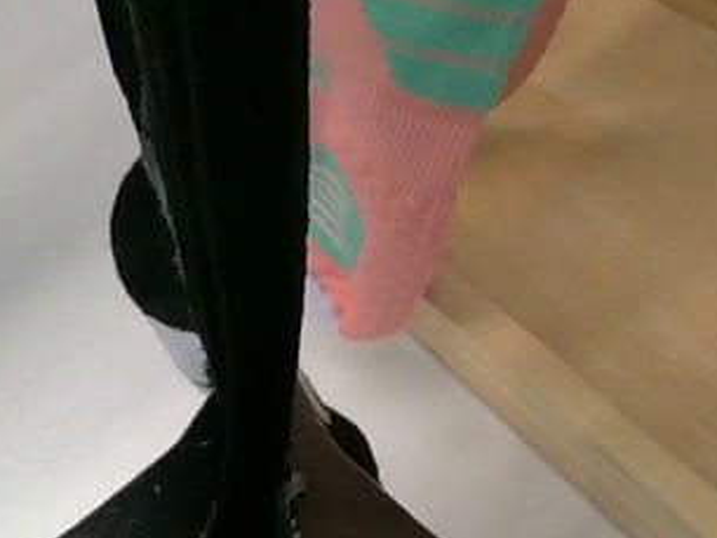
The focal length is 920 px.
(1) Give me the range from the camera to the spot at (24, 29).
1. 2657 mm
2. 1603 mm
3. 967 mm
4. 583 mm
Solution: 4
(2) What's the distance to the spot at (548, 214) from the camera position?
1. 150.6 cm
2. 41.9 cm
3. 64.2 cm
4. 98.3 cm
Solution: 2
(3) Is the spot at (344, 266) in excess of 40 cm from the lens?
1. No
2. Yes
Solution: 1
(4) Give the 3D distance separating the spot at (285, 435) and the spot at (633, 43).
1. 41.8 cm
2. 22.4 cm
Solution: 1
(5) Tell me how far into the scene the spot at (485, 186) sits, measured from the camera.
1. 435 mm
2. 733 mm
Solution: 1
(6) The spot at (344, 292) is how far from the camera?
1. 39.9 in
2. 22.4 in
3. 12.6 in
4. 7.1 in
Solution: 3
